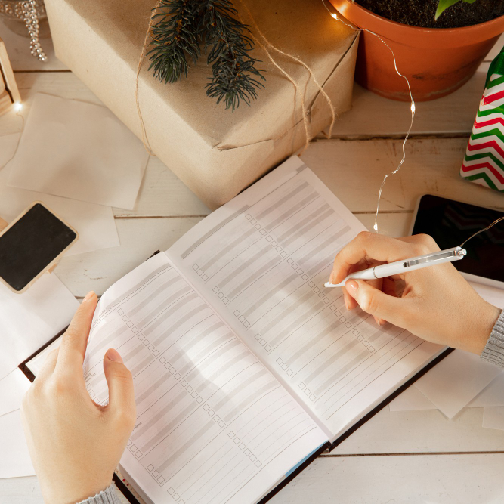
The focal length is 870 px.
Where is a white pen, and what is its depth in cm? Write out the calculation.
Position in the image: (403, 265)
Edge pixels: (325, 285), (467, 252)
Size in pixels = √((467 − 325)² + (285 − 252)²) = 146 px
Actual size ≈ 10.5 cm
Depth = focal length × actual size / size in pixels = 870 × 10.5 / 146 = 62.6 cm
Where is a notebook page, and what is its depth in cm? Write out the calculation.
Position in the image: (292, 295)
Edge pixels: (233, 200), (373, 404)
Size in pixels = √((373 − 233)² + (404 − 200)²) = 247 px
Actual size ≈ 21.3 cm
Depth = focal length × actual size / size in pixels = 870 × 21.3 / 247 = 75.0 cm
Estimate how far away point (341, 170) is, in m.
0.802
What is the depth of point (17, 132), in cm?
79.7
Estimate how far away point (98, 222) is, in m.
0.777
